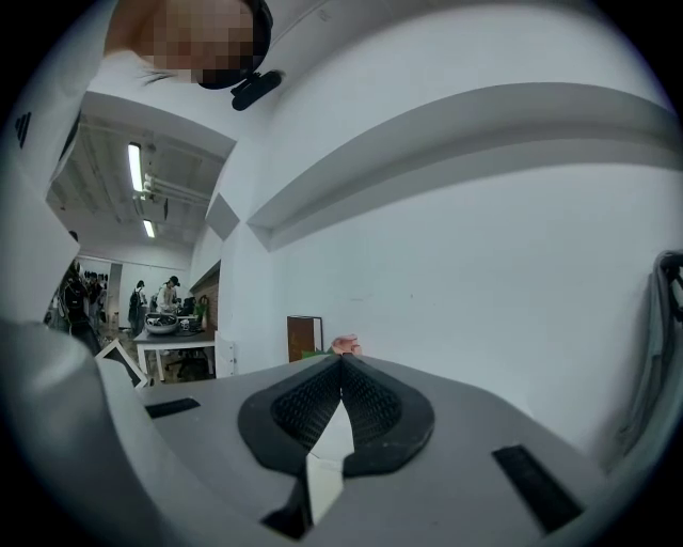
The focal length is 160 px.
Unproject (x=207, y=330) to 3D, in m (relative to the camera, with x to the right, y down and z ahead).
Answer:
(-1.353, 0.565, 1.290)

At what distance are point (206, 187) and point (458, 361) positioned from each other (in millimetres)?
3735

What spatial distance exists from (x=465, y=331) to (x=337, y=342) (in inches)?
12.71

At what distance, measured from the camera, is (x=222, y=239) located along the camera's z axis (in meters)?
0.98

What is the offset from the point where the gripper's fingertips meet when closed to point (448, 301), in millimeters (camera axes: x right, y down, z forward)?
(260, 13, 239)

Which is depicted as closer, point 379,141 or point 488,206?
point 488,206

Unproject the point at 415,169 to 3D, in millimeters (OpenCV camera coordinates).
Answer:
(223, -322, 423)

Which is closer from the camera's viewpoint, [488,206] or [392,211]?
[488,206]

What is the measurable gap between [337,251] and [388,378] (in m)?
0.52

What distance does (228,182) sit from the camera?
0.72 m

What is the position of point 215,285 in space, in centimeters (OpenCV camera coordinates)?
(-170.5, 15.6, 182.6)

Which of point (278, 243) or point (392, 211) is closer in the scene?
point (392, 211)

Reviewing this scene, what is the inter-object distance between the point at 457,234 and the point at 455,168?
7.92 inches

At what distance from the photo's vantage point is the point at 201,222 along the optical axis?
3194 mm

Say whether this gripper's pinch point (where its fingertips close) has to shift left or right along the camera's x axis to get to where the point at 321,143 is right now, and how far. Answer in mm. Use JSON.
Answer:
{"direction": "left", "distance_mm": 65}

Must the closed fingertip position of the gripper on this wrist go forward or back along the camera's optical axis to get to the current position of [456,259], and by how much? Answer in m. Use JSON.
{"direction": "forward", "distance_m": 0.238}

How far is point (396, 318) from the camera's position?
0.42m

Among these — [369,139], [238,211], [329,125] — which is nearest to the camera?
[369,139]

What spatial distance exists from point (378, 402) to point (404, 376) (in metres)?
0.02

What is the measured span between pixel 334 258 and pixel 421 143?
468 millimetres

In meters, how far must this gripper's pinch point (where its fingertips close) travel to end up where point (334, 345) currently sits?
0.34

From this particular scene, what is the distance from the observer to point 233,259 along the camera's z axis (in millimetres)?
747

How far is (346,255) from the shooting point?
1.789 feet

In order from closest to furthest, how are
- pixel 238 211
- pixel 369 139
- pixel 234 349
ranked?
pixel 369 139 < pixel 234 349 < pixel 238 211

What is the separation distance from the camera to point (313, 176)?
522 millimetres

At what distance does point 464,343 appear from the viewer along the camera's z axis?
1.010ft

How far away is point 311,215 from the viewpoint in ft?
2.25
